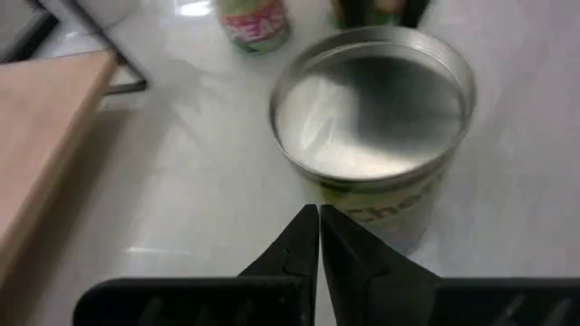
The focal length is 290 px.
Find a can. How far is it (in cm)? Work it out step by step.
Position in the image: (373, 98)
Endpoints: (275, 85), (450, 158)
Span in the image = sqrt((450 - 275)**2 + (158 - 85)**2) = 190 px
Physical span ~ 6.9 cm
Distance from the camera = focal length * physical span / span in the image = 290 * 6.9 / 190 = 10.5 cm
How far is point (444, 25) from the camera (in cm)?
24.4
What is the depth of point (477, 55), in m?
0.22
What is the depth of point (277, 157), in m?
0.21
